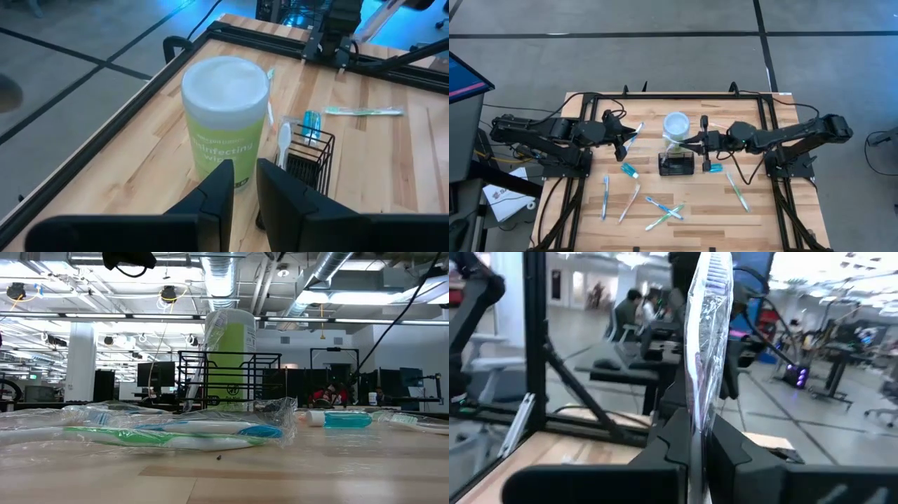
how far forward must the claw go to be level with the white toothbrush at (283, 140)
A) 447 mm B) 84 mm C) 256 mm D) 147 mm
D
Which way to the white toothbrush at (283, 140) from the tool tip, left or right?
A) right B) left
A
